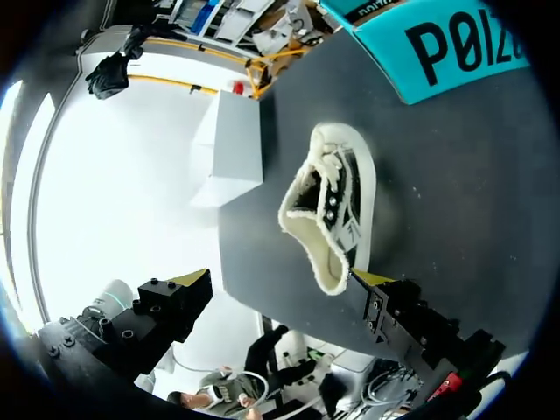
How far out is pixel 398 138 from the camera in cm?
21.3

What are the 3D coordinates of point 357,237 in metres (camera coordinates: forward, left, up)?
(0.226, -0.101, -0.039)

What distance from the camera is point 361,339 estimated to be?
23.2 centimetres

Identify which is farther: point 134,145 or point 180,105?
point 180,105

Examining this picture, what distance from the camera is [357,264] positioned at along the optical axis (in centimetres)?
23.2

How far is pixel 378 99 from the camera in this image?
0.761ft

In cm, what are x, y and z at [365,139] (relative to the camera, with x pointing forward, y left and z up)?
(25.9, -13.4, 10.8)

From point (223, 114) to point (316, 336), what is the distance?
0.594 meters

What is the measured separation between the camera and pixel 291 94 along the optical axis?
40.8 cm

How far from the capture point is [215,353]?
1.298 metres

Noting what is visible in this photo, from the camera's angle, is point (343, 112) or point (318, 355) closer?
point (343, 112)

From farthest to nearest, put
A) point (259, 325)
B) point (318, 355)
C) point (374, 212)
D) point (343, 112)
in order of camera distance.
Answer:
1. point (259, 325)
2. point (318, 355)
3. point (343, 112)
4. point (374, 212)

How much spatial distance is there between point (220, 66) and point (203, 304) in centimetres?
235.0

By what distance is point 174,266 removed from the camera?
52.11 inches

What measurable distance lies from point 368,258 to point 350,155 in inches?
5.92

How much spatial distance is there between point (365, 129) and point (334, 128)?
0.059 metres

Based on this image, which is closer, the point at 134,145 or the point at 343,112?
the point at 343,112

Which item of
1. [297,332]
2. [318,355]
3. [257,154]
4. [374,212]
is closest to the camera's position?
[374,212]

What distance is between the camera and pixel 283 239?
0.414m

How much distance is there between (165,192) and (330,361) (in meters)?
1.932

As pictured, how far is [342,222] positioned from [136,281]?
1.632 meters

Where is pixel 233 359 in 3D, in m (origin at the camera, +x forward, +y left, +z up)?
(1.377, 0.487, -1.552)

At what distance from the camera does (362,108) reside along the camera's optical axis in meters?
0.258
